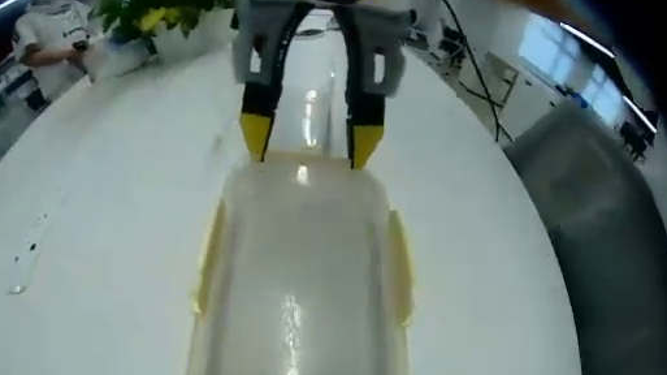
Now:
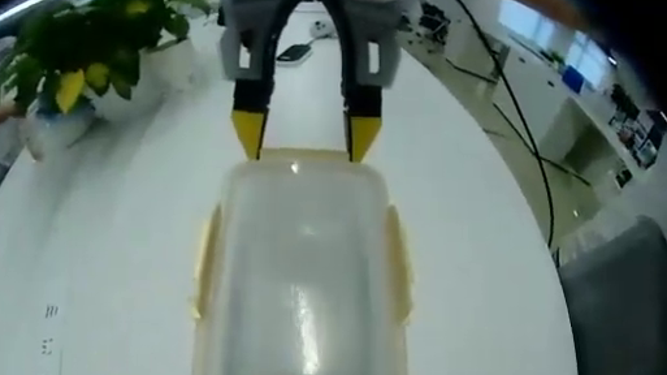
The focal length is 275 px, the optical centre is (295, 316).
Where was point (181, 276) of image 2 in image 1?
[211, 103]
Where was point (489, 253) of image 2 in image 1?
[431, 116]
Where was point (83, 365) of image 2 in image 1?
[115, 149]
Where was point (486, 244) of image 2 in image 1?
[429, 113]
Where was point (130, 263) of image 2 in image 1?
[174, 103]
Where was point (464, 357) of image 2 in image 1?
[408, 144]
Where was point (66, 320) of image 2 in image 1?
[109, 135]
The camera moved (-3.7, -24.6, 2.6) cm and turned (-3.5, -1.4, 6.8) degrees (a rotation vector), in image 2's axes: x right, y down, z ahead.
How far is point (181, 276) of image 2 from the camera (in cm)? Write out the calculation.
Match in image 1: (211, 103)
Lens distortion: too large to triangulate
Estimated depth ≈ 22.7 cm
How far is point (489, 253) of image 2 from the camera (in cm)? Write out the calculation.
Match in image 1: (431, 116)
Lens distortion: too large to triangulate
Estimated depth ≈ 21.9 cm
